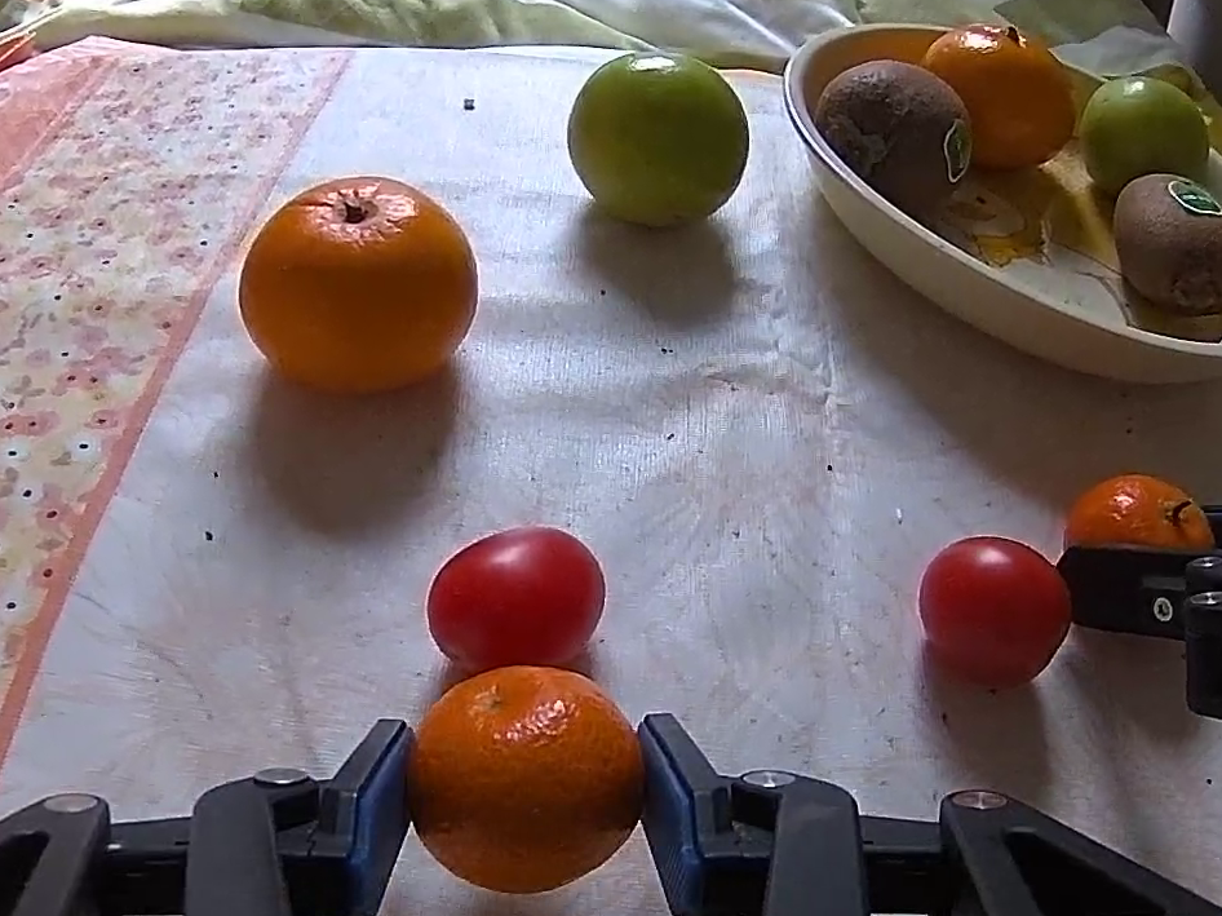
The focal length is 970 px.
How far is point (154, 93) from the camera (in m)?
0.35
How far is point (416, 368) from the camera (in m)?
0.23
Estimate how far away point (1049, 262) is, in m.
0.28
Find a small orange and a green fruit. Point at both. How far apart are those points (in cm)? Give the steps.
Small orange: at (525, 771), depth ≈ 13.0 cm
Green fruit: at (660, 136), depth ≈ 26.3 cm
Difference across the image ≈ 15.2 cm
Depth difference = 26.3 - 13.0 = 13.3 cm
Distance = √(difference across the image² + depth difference²) = √(15.2² + 13.3²) = 20.2 cm
